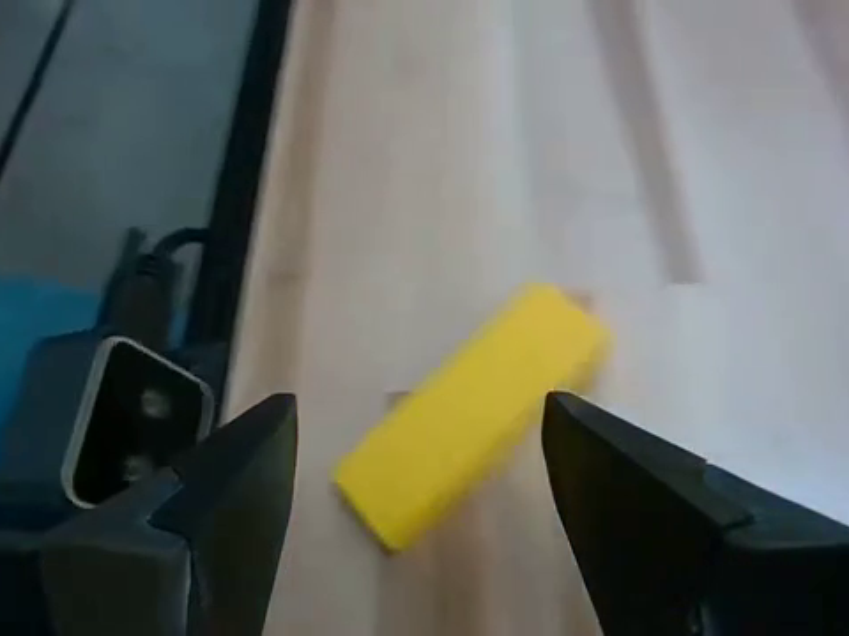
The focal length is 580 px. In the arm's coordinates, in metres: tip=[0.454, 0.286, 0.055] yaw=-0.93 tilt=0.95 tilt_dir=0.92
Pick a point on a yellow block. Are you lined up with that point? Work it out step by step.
Yellow block: at (451, 430)
Where the gripper would land if lowered straight down: (460, 469)
Error right in the picture ≈ -0.001 m
Error up in the picture ≈ 0.009 m
Picture right, in the arm's axes = (cos(yaw), sin(yaw)) = (cos(-0.93), sin(-0.93)) = (0.598, -0.802)
Picture up, in the arm's axes = (-sin(yaw), cos(yaw)) = (0.802, 0.598)
Move = error right × picture right + error up × picture up = -0.001 × (0.598, -0.802) + 0.009 × (0.802, 0.598) = (0.007, 0.006) m
Goal = tip + move = (0.454, 0.286) + (0.007, 0.006) = (0.461, 0.292) m
Length of the move = √(0.007² + 0.006²) = 0.009 m
Lined up (within 0.02 m)? 0.009 < 0.02, so yes
